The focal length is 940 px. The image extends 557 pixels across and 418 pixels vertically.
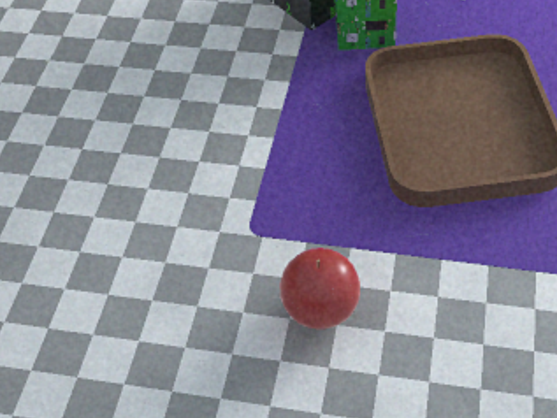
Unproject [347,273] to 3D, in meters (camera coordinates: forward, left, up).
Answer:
(0.876, -0.064, -0.059)

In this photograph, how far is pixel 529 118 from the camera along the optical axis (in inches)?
41.78

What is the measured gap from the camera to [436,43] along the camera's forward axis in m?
1.117

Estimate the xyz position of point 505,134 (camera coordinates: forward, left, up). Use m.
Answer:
(1.049, -0.256, 0.084)

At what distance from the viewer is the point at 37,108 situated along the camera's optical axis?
113.3cm

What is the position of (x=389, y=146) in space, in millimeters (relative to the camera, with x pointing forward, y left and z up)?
(1018, -121, 68)

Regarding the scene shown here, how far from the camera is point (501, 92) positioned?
109.0 cm

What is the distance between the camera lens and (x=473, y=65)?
112.1cm

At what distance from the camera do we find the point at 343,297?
869mm

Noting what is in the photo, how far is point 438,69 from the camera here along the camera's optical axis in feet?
3.680

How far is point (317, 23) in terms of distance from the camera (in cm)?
118.3

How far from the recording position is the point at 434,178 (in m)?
1.016
